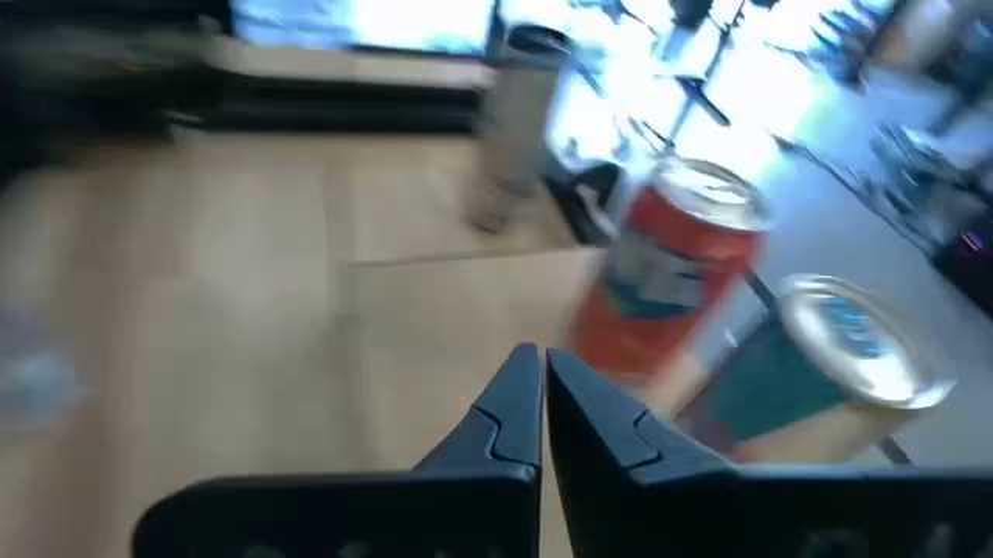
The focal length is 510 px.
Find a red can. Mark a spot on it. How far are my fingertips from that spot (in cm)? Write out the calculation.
Where the fingertips would meet: at (556, 369), depth: about 10.9 cm
Red can: at (685, 248), depth: about 21.9 cm
Forward = object depth - fingertip depth = 21.9 - 10.9 = 11.0 cm
Right of the fingertips: about 6.6 cm
Down from the fingertips: about -3.4 cm
Straight-line distance = sqrt(forward^2 + right^2 + down^2) = sqrt(11.0^2 + 6.6^2 + (-3.4)^2) = 13.3 cm
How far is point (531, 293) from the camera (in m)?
0.326
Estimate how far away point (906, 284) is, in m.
1.931
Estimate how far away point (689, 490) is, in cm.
4.4
